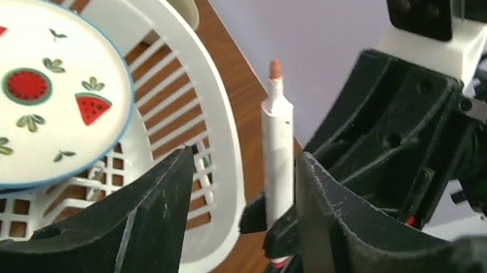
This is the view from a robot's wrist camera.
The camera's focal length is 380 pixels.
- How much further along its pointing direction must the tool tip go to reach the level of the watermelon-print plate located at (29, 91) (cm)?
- 15.9 centimetres
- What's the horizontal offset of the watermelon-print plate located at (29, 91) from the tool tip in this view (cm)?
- Left 21.1 centimetres
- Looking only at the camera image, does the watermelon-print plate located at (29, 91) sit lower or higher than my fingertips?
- Higher
